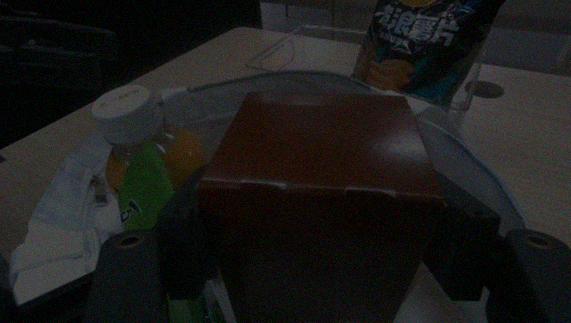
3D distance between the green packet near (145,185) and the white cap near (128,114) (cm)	4
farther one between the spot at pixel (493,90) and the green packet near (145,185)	spot at pixel (493,90)
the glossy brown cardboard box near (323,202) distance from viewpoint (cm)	7
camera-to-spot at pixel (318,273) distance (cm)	9
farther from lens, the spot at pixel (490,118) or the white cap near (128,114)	spot at pixel (490,118)
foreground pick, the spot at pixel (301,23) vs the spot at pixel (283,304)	spot at pixel (283,304)
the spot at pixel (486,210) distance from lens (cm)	7
